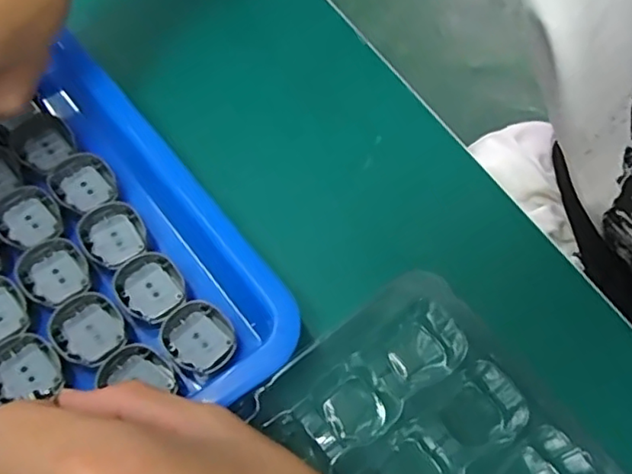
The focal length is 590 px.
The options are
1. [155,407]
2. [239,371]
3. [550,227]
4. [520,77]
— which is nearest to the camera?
[155,407]

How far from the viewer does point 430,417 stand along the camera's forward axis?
0.224 meters

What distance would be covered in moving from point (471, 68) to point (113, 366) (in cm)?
125.8

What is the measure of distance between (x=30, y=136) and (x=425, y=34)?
124.1cm

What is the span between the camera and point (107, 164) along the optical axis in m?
0.274

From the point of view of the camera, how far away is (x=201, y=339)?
0.236 m

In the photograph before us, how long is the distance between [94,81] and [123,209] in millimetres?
71

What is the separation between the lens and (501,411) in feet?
0.726

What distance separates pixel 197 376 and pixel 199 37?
189 millimetres

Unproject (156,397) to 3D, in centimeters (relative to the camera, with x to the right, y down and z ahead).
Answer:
(-4.8, 4.9, 18.6)

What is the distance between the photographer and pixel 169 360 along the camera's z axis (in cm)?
23.2

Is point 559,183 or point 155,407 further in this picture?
point 559,183

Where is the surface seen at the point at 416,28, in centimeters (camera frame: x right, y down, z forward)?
(24.0, -49.0, 140.1)

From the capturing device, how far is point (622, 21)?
0.245 m

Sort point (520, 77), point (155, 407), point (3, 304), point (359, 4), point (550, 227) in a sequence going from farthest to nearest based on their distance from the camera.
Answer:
point (359, 4) → point (520, 77) → point (550, 227) → point (3, 304) → point (155, 407)

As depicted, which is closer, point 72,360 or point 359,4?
point 72,360

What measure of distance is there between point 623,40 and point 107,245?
0.237 metres

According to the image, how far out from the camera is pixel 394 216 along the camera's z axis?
271mm

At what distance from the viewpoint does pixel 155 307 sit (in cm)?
24.3

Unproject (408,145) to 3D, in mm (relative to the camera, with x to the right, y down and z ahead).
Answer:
(46, -45, 291)

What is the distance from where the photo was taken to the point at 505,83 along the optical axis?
4.364 feet

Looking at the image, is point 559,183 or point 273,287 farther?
point 559,183
